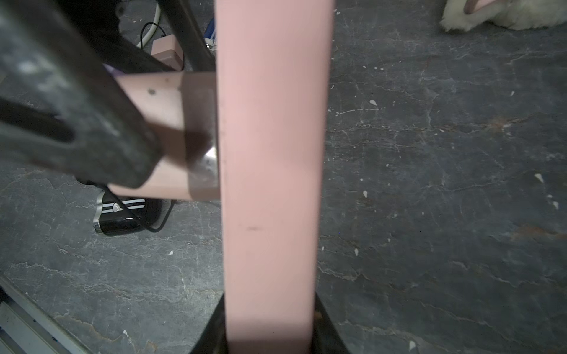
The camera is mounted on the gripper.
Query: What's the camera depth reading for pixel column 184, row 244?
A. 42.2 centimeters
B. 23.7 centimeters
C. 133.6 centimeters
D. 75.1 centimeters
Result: B. 23.7 centimeters
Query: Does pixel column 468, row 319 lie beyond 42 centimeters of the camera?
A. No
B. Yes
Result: A. No
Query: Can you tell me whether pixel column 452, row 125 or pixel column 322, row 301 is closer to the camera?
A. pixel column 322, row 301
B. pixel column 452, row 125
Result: A. pixel column 322, row 301
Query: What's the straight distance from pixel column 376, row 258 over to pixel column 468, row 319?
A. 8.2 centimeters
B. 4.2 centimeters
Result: A. 8.2 centimeters
